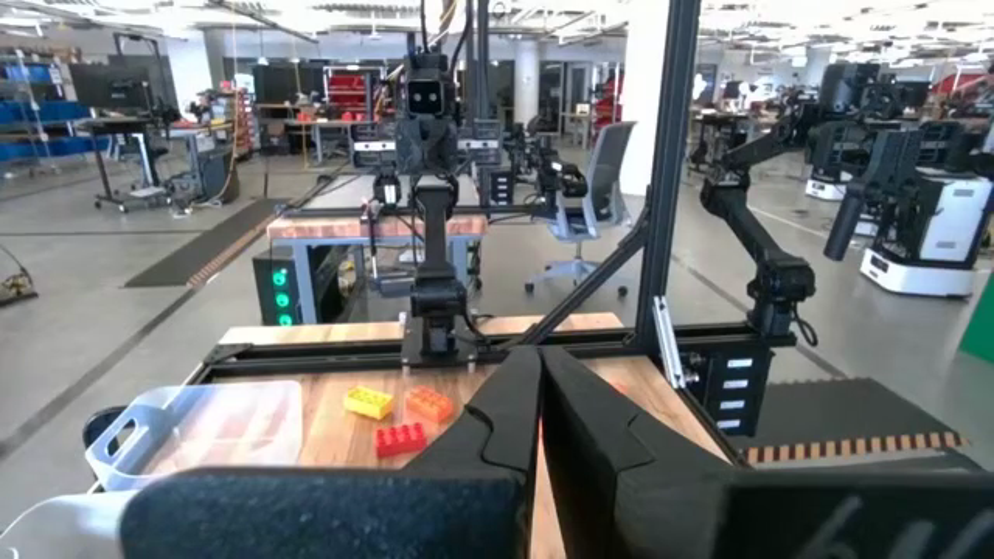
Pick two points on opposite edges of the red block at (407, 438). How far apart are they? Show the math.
Physical span ~ 6.1 cm
Edges: (376, 444), (425, 435)
Span in pixels = sqrt((425 - 376)**2 + (444 - 435)**2) = 50 px
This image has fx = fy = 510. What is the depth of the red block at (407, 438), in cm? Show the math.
Distance = focal length * physical span / span in pixels = 510 * 6.1 / 50 = 62.2 cm
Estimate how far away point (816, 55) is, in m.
4.707
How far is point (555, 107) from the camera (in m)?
4.973
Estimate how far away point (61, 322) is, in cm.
283.4
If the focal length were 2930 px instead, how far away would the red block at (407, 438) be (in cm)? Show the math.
Distance = focal length * physical span / span in pixels = 2930 * 6.1 / 50 = 357.5 cm
